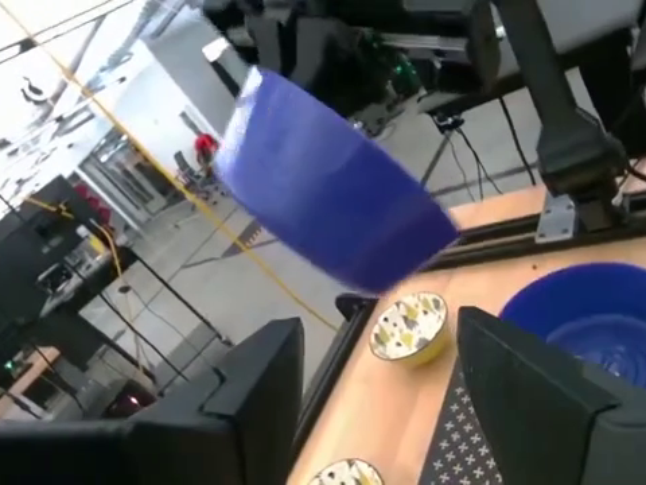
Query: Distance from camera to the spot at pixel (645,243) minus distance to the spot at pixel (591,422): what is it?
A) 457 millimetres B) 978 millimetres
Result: A
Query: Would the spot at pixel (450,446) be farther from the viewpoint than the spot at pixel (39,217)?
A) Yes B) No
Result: B
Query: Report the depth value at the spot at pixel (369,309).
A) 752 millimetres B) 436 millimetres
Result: A
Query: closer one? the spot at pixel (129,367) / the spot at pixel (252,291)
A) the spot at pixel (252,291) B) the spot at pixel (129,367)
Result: B
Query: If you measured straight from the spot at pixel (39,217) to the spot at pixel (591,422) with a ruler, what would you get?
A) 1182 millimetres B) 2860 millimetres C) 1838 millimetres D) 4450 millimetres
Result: B
